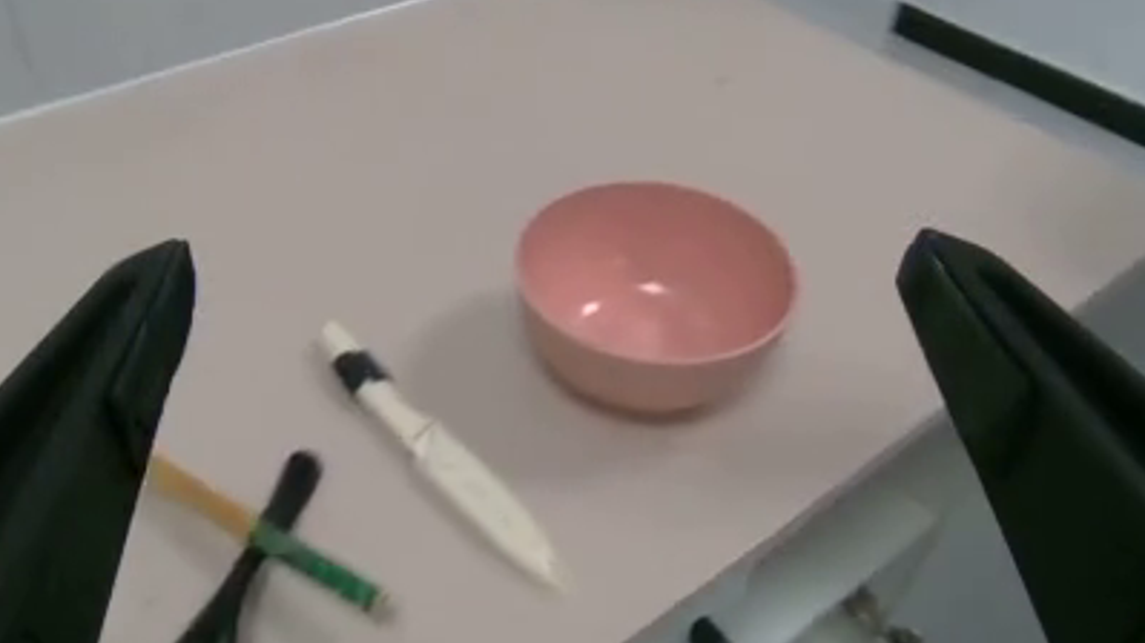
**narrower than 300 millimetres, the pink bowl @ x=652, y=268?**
yep

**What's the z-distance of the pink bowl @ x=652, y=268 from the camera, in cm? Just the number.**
55.0

